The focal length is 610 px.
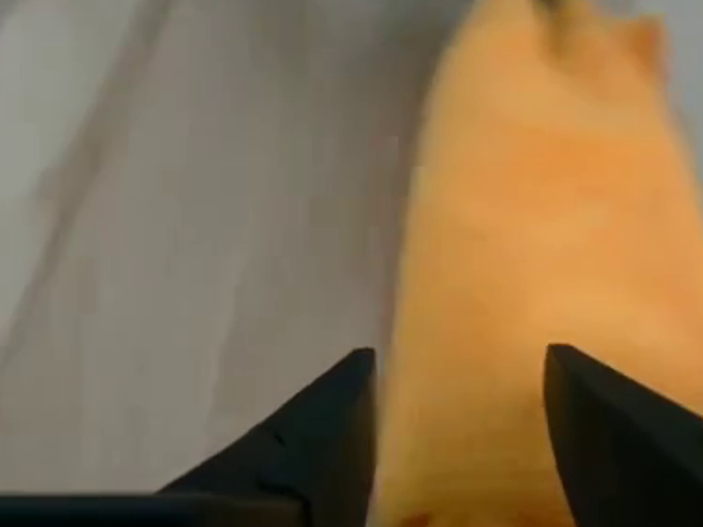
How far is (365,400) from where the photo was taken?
0.087m

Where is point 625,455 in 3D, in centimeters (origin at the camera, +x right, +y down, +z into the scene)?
(3.4, 2.4, 7.3)

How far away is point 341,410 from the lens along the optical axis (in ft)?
0.258

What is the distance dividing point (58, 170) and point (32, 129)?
0.062 feet

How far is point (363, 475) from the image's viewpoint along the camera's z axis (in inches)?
3.48

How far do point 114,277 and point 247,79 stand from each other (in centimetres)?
8.5

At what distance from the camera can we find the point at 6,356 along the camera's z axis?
5.76 inches

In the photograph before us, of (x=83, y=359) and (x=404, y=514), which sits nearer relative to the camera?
(x=404, y=514)

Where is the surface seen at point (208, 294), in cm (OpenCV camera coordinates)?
(-3.6, 0.8, 16.0)

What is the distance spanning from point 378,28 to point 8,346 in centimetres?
16.5

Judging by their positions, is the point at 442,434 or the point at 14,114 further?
the point at 14,114

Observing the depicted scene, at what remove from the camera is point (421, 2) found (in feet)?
0.802

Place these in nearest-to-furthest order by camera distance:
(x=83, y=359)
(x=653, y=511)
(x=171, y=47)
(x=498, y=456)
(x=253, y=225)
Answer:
(x=653, y=511), (x=498, y=456), (x=83, y=359), (x=253, y=225), (x=171, y=47)

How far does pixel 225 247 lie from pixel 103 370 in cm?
4.4

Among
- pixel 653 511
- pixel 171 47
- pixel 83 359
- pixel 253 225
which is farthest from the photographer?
pixel 171 47

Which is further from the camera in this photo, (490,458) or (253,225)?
(253,225)

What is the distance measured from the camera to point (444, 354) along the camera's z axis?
0.124m

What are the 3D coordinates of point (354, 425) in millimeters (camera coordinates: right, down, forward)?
(1, 21, 80)

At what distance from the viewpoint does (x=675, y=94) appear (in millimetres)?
229

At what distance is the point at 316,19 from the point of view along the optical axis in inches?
9.08

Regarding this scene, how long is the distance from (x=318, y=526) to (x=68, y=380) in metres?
0.101

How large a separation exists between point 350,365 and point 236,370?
0.195 feet

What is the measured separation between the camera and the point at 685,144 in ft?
0.697
